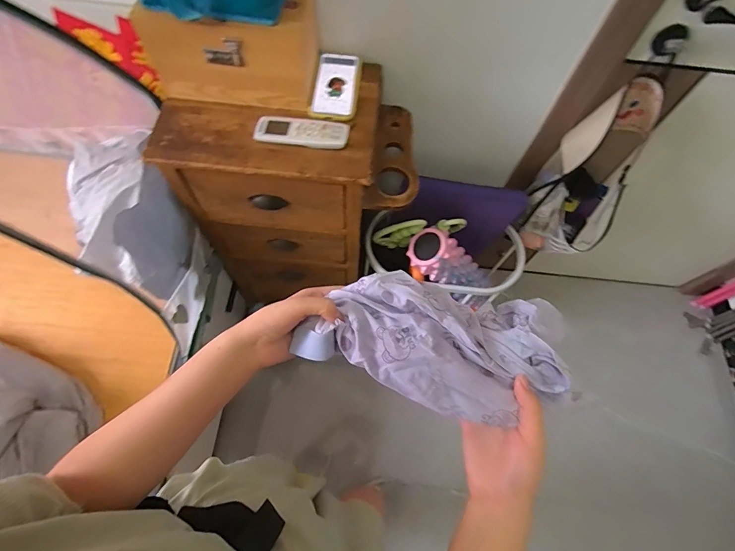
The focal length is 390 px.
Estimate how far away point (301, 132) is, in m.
0.66
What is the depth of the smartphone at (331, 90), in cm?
73.8
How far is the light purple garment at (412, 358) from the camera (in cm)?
35.9
